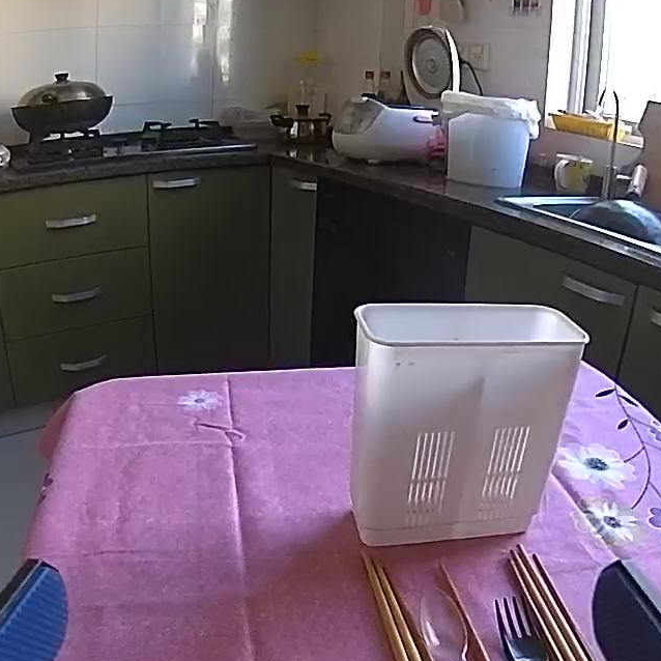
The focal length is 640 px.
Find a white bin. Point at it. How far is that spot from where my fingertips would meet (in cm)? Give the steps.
Where the fingertips would meet: at (326, 557), depth ≈ 13.1 cm
White bin: at (463, 392), depth ≈ 37.9 cm
Forward = object depth - fingertip depth = 37.9 - 13.1 = 24.8 cm
Right of the fingertips ≈ 8.2 cm
Down from the fingertips ≈ -3.4 cm
Straight-line distance = √(forward² + right² + down²) = √(24.8² + 8.2² + (-3.4)²) = 26.3 cm
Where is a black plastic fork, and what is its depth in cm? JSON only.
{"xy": [526, 650], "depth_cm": 34.7}
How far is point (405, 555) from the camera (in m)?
0.429
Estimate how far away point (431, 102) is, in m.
1.729
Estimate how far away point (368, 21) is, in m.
2.034
